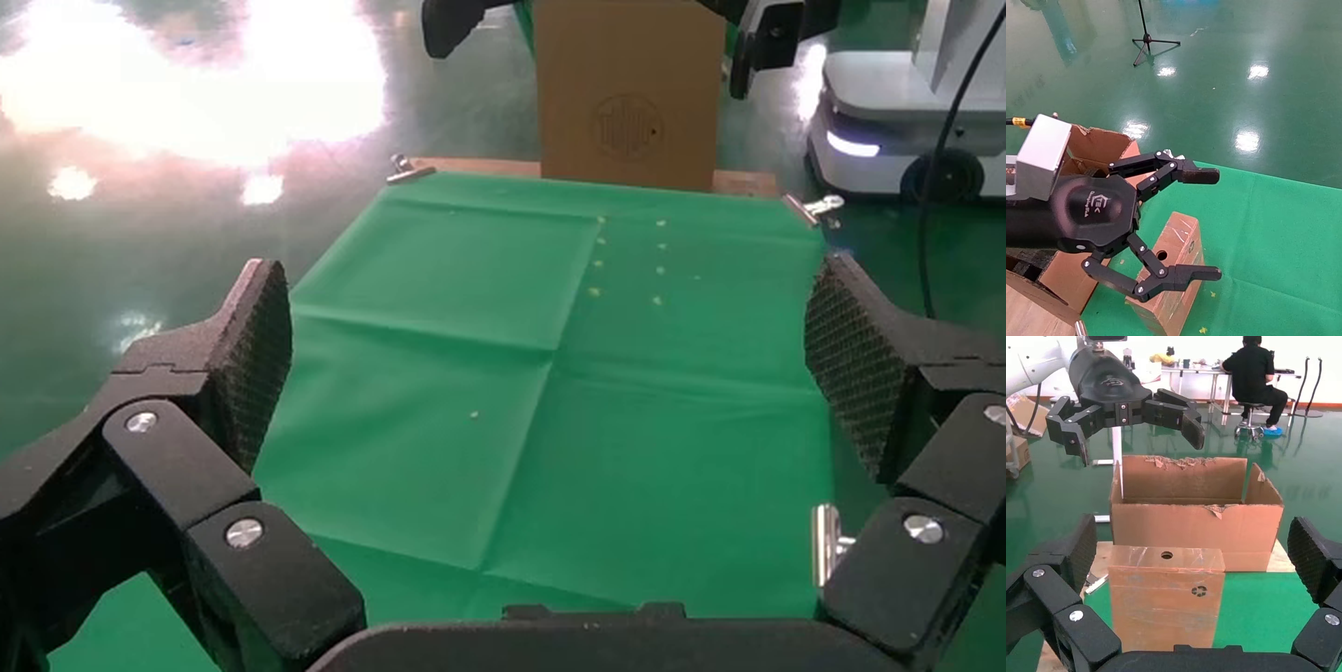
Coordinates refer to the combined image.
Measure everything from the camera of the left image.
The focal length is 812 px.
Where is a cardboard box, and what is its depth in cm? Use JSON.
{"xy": [629, 92], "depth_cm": 159.8}
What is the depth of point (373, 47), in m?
3.471
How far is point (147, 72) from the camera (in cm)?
323.3
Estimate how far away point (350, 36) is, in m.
3.551
